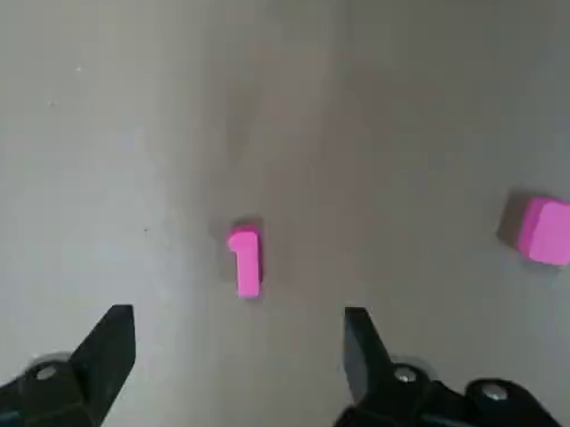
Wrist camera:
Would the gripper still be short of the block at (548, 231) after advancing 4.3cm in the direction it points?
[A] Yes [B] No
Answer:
A
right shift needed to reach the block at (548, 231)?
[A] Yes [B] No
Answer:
A
